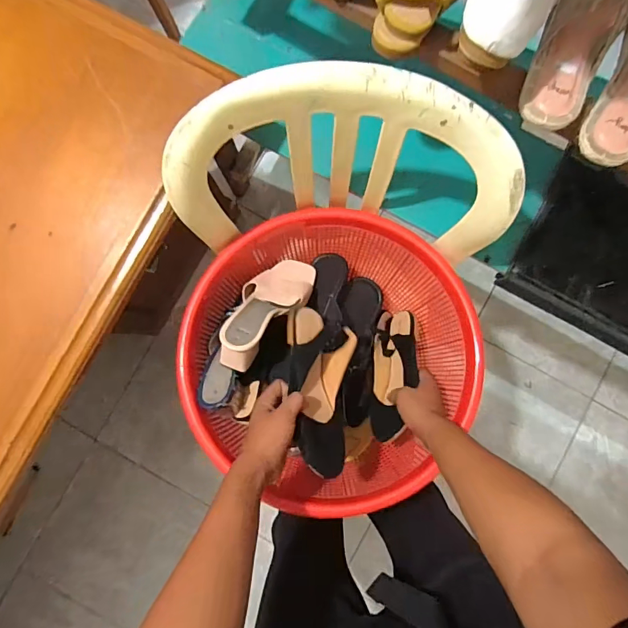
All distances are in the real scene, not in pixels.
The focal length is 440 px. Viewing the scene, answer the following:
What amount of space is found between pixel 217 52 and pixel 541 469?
50.27 inches

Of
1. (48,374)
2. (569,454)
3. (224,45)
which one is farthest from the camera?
(569,454)

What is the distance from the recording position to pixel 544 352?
4.179ft

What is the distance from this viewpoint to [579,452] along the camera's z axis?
1244 mm

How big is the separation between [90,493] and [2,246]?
0.951m

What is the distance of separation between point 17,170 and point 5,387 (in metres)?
0.275

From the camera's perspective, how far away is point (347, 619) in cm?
54.6

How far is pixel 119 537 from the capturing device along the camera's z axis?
50.01 inches

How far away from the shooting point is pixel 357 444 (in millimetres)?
736

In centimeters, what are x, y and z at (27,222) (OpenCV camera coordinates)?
(-36.5, -11.9, 56.7)

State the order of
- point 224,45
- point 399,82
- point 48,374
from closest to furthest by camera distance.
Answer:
point 399,82 < point 48,374 < point 224,45

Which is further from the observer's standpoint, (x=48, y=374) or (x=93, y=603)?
(x=93, y=603)

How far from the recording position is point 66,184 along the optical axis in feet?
1.861

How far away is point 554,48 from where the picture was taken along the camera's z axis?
0.482 meters

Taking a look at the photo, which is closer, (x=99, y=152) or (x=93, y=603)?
(x=99, y=152)

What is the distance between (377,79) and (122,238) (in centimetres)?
36.2

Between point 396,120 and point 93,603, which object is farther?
point 93,603

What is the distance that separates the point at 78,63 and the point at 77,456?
1072mm

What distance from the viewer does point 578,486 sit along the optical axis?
1227 millimetres

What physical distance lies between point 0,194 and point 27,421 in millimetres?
289

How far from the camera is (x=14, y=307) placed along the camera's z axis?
55.9 cm

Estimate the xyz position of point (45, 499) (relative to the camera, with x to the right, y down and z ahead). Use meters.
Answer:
(-0.744, 0.512, 1.257)

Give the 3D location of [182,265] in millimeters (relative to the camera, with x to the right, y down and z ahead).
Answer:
(-299, -115, 1013)
